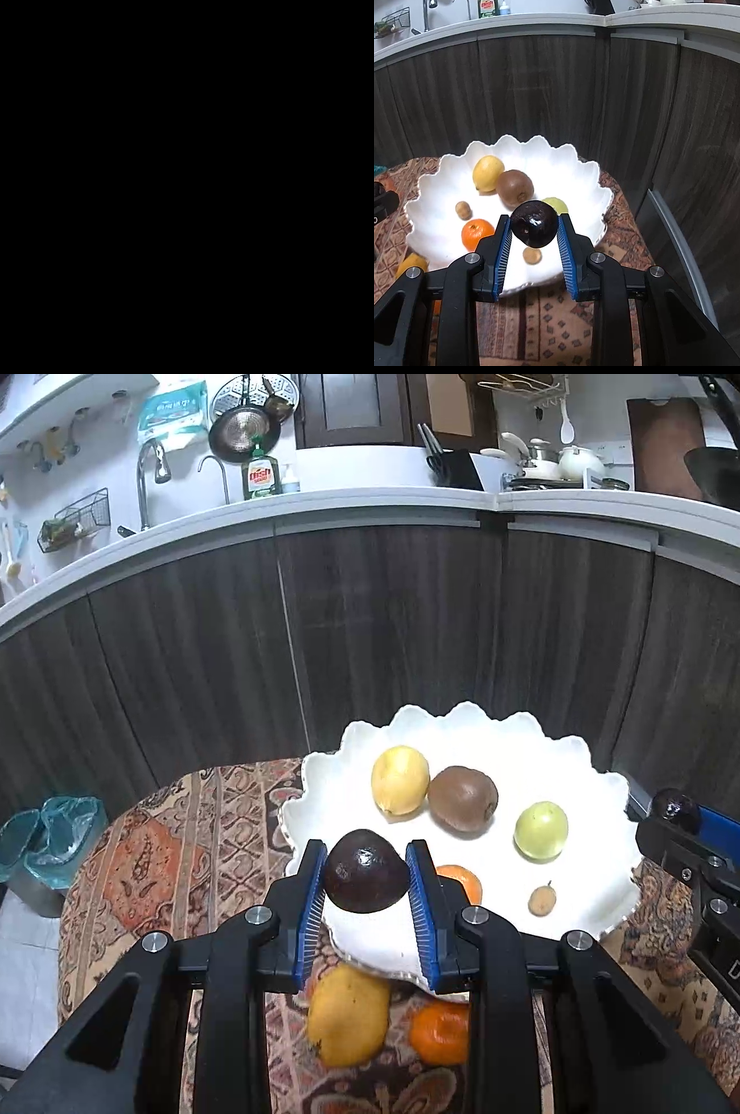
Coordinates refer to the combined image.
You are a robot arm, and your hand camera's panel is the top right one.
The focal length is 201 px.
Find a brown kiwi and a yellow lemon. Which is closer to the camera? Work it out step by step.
Brown kiwi: at (514, 191), depth ~ 28.6 cm
Yellow lemon: at (488, 172), depth ~ 31.7 cm
Depths: 28.6 < 31.7
Closer: brown kiwi
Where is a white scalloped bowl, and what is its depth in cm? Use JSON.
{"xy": [433, 203], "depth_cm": 28.4}
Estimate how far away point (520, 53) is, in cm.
58.8
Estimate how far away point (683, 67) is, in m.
0.247
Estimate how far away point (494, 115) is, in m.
0.722
